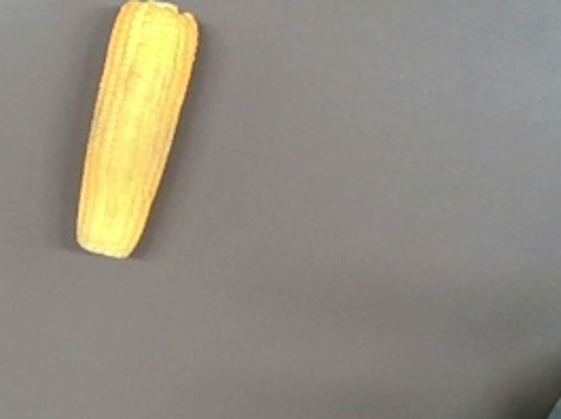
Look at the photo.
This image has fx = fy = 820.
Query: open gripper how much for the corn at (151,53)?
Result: About 4.7 centimeters.
